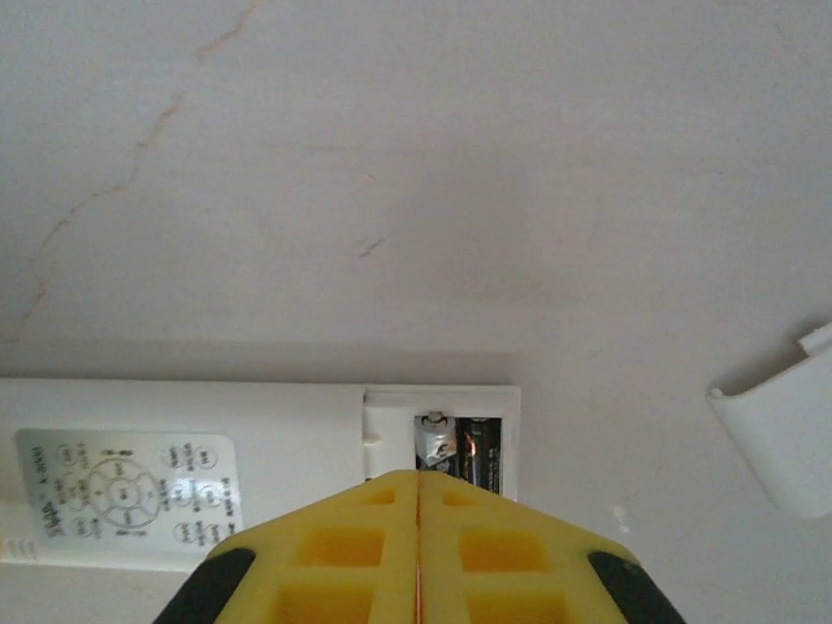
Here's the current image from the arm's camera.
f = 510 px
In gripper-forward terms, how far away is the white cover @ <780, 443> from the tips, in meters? about 0.031 m
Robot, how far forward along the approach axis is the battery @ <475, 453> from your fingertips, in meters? about 0.027 m
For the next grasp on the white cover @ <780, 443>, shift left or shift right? right
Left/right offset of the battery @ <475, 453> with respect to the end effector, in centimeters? 1.3 cm to the right
